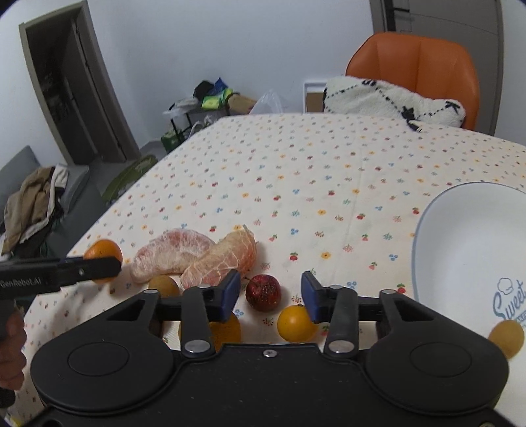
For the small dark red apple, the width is 24 millimeters.
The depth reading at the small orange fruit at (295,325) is 134 millimeters.
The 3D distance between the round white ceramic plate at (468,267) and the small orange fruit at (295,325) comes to 143 millimeters.
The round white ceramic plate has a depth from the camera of 143 millimeters.
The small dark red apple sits 158 millimeters from the camera.
